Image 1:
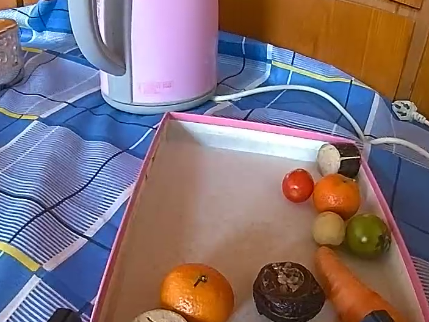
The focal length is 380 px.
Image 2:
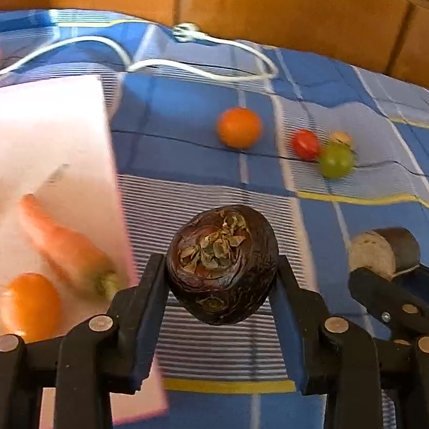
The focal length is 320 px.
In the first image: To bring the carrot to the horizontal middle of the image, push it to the left.
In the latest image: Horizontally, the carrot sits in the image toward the left.
